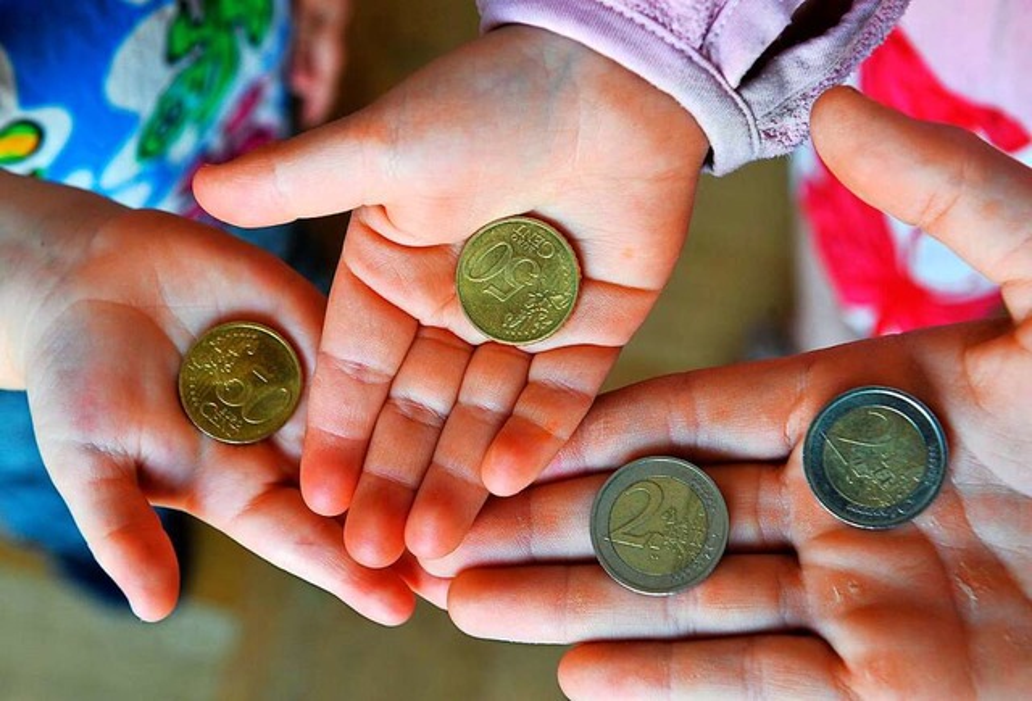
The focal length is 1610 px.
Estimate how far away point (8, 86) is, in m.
0.317
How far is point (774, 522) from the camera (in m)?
0.300
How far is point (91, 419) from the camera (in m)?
0.292
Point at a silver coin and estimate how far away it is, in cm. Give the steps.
Pixel: (658, 526)
Endpoints: (618, 580), (700, 469)
Size in pixels = √((700 - 618)² + (580 - 469)²) = 138 px
Real size ≈ 2.6 cm
Distance = focal length · real size / size in pixels = 1610 · 2.6 / 138 = 30.3 cm
